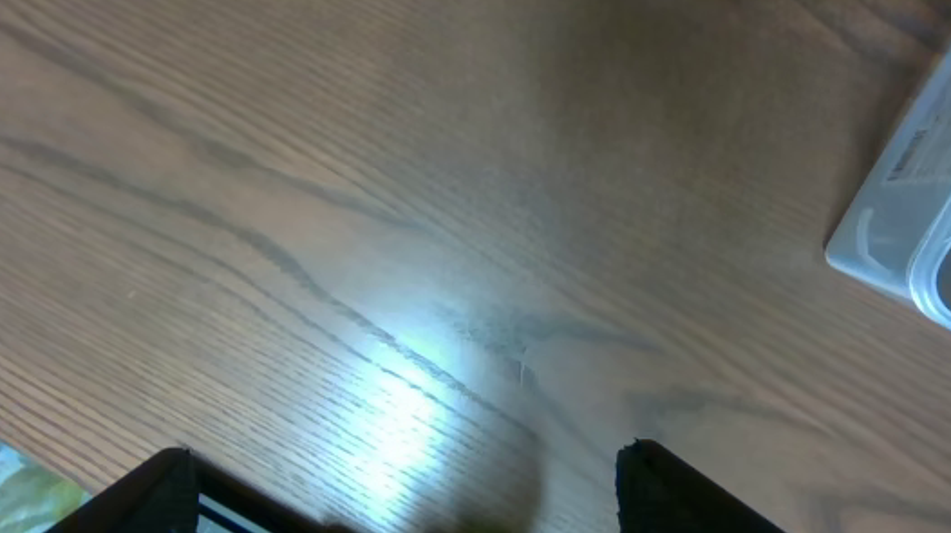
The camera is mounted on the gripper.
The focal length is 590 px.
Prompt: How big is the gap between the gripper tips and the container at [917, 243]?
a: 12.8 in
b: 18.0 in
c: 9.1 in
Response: c: 9.1 in

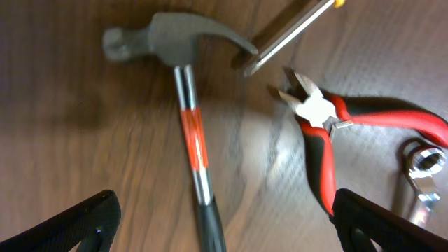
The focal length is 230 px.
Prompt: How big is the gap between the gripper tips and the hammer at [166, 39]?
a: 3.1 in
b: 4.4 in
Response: a: 3.1 in

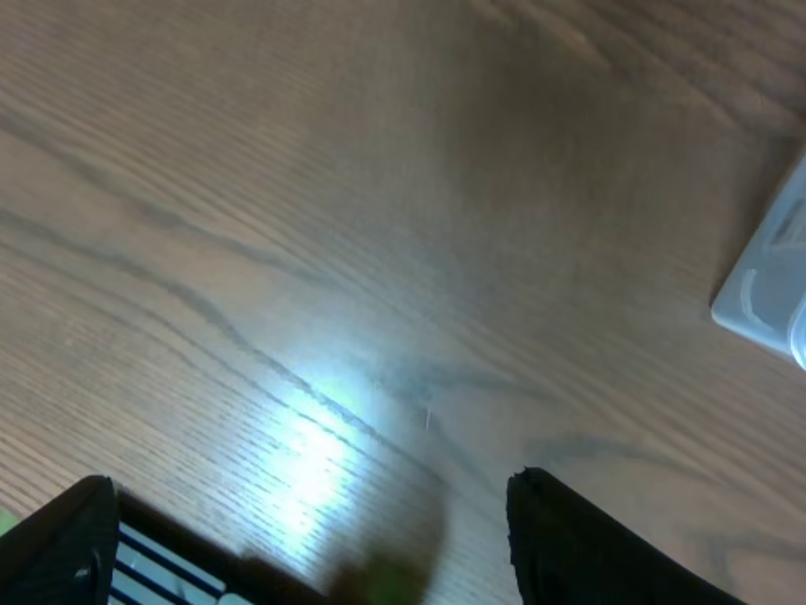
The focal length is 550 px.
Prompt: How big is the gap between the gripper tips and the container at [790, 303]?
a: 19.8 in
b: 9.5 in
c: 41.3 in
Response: b: 9.5 in

